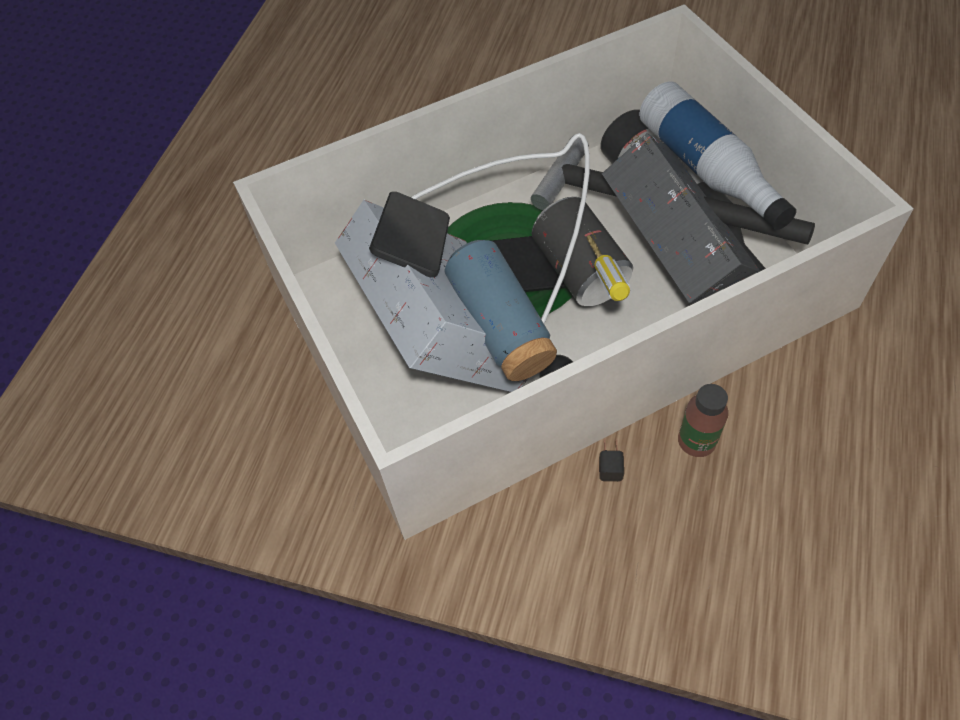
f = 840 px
Q: I need to know which is nearer the camera, the spot at (557,711) or the bottle @ (712,151). Tell me briefly.
A: The bottle @ (712,151), it seems.
Q: Check which of the spot at (446,137) and the phone @ (411,234) is farther from the camera. Answer in a sentence.
A: My answer is the spot at (446,137).
Q: Quick one: depth of the charger @ (611,464)? Answer in a sentence.
A: It's about 882 mm away.
Q: how far away is the spot at (693,88) from the camera in this shot
Answer in a sentence.
A: The camera is 1099 mm from the spot at (693,88).
Q: i need the depth for the spot at (735,273)
Tell me briefly.
A: 917 mm from the camera.
Q: Give an estimate of the distance between the charger @ (611,464) and the spot at (446,137). Tell me briefly.
A: Approximately 441 mm.
Q: How far would I have to move to get from the phone @ (411,234) to the bottle @ (712,151) in a straight line? Tell me briefly.
A: roughly 354 mm
Q: Say the depth of the spot at (372,391). Answer in a sentence.
A: Its depth is about 973 mm.
